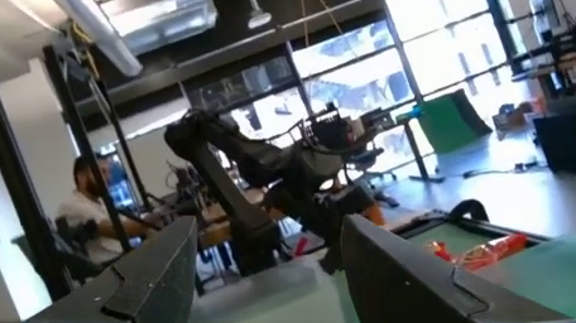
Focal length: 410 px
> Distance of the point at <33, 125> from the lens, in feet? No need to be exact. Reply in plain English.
In camera coordinates, the point at <33, 125> has a depth of 12 ft.
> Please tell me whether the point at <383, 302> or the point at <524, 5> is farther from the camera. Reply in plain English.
Between the point at <383, 302> and the point at <524, 5>, the object deeper in the scene is the point at <524, 5>.
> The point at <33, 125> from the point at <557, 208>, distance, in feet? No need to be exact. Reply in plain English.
As the crow flies, the point at <33, 125> to the point at <557, 208> is 14 ft.
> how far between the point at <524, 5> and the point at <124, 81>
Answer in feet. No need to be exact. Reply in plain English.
Measured in 3D, the distance from the point at <524, 5> to the point at <124, 81> is 14 ft.
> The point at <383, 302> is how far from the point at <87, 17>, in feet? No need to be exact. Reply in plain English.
The real-world distance between the point at <87, 17> and the point at <383, 302> is approximately 12 ft.
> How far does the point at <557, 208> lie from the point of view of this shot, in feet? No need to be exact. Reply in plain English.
The estimated depth of the point at <557, 208> from the camera is 9 ft.
